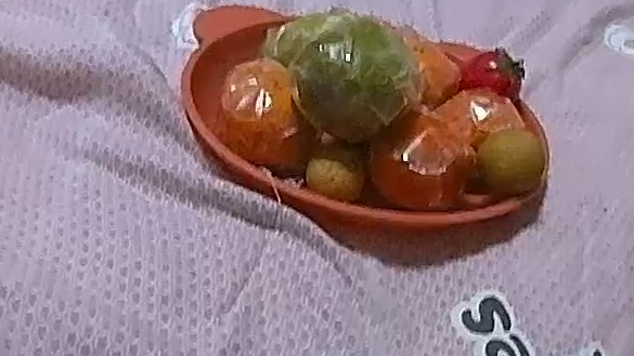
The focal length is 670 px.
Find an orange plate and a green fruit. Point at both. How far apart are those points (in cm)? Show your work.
Orange plate: at (228, 35), depth ≈ 29.1 cm
Green fruit: at (510, 161), depth ≈ 24.3 cm
Offset across the image ≈ 12.7 cm
Depth offset = 29.1 - 24.3 = 4.8 cm
Total distance = √(offset across the image² + depth offset²) = √(12.7² + 4.8²) = 13.6 cm
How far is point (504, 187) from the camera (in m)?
0.246
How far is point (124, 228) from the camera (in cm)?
22.0
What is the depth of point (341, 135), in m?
0.239
